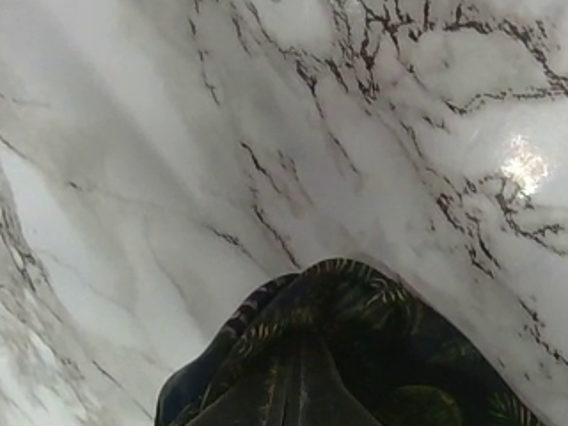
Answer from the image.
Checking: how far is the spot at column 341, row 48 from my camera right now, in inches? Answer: From where the picture was taken, the spot at column 341, row 48 is about 5.3 inches away.
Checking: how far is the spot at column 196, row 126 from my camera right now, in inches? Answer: From where the picture was taken, the spot at column 196, row 126 is about 6.3 inches away.
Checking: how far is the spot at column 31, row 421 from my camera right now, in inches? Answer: From where the picture was taken, the spot at column 31, row 421 is about 9.1 inches away.
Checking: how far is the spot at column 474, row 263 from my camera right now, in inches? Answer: From where the picture was taken, the spot at column 474, row 263 is about 5.0 inches away.
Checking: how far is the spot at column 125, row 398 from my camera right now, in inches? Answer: From where the picture was taken, the spot at column 125, row 398 is about 7.8 inches away.
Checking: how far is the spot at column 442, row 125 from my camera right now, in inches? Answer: From where the picture was taken, the spot at column 442, row 125 is about 4.9 inches away.
